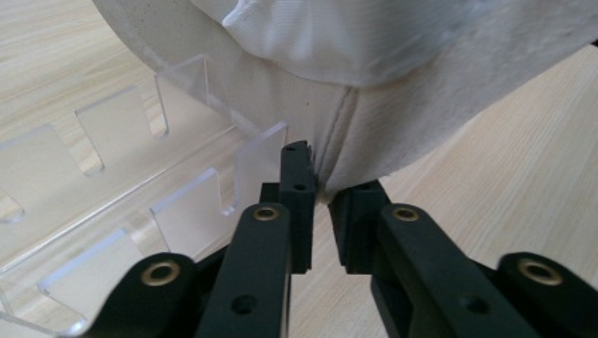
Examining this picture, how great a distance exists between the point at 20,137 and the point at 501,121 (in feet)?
1.028

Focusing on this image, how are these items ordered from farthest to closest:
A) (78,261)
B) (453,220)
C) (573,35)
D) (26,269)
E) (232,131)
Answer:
(232,131) > (453,220) > (26,269) > (78,261) > (573,35)

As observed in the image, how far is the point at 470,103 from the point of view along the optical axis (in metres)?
0.080

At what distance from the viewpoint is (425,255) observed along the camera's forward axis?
2.45 inches

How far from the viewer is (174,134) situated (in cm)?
18.6

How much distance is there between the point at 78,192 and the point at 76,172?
0.046 feet

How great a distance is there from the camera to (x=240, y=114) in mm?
178

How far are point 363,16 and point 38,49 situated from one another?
301 millimetres

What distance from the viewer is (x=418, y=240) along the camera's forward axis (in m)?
0.067

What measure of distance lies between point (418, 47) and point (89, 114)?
5.55 inches

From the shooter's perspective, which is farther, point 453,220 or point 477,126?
point 477,126

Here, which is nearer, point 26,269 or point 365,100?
point 365,100

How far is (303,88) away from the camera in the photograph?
0.100 meters

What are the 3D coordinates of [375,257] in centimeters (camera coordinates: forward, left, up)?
(8.5, -2.1, -2.4)

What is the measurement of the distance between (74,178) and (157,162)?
45 mm

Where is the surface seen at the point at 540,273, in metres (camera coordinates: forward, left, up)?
(0.060, -0.048, -0.021)

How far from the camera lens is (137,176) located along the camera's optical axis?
7.22 inches

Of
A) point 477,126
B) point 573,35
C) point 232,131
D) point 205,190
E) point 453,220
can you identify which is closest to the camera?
point 573,35

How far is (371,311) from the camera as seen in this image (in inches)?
6.41

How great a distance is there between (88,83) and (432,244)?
269 mm

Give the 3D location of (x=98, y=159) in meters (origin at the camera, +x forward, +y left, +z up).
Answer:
(0.167, 0.111, 0.005)

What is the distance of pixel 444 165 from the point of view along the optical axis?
0.732 ft

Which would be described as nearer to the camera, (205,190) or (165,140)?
(205,190)
